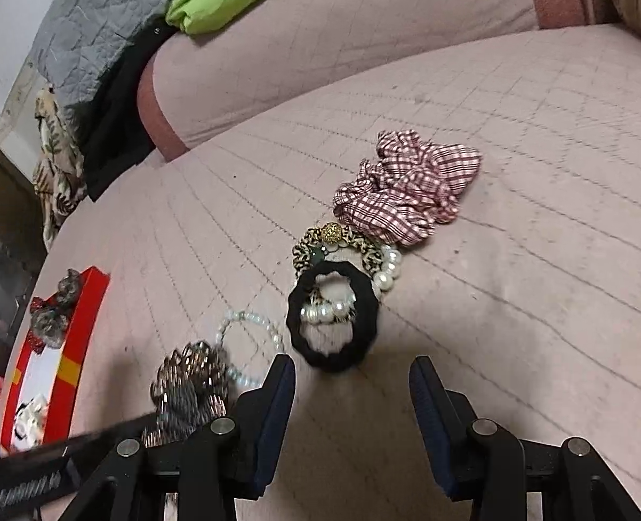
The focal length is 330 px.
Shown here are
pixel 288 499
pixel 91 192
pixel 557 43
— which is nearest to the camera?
pixel 288 499

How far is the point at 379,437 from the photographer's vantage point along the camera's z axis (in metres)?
0.127

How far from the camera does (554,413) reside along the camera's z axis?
0.094 metres

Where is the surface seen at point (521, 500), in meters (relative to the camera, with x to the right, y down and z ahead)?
(0.040, 0.049, 0.044)

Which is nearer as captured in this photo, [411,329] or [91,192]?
[411,329]

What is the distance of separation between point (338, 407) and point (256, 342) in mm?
72

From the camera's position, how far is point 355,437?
0.132 m

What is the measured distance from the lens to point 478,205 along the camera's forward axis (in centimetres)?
17.3

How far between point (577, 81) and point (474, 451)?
312mm

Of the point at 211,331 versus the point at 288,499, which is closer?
the point at 288,499

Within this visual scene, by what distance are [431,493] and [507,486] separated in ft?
0.228

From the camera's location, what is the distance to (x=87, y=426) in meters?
0.226

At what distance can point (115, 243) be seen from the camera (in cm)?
43.4

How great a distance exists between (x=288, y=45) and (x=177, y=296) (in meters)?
0.378

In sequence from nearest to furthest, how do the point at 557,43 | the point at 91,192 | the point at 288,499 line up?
the point at 288,499, the point at 557,43, the point at 91,192

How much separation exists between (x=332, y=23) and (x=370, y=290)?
0.407m

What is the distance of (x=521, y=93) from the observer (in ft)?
0.704

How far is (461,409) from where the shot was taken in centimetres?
8.0

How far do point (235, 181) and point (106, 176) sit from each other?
1.740ft

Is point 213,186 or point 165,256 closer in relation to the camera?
point 165,256

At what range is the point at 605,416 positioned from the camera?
8.0 centimetres

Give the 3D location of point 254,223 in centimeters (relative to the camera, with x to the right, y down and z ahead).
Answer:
(-5.6, -3.1, 26.9)

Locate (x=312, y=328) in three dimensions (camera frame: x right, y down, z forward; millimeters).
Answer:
(-5, 38, 181)
